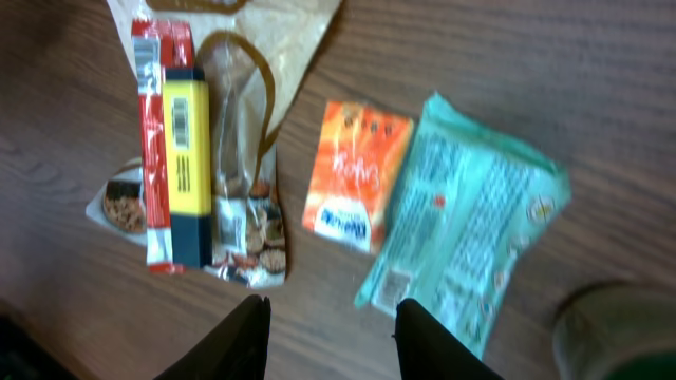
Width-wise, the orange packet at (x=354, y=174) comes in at 0.046 m.
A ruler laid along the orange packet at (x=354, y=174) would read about 0.076 m.
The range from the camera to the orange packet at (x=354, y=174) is 0.185 m.
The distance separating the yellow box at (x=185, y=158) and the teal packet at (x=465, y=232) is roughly 0.156 m.
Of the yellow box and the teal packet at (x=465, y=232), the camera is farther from the yellow box.
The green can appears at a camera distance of 0.134 m.
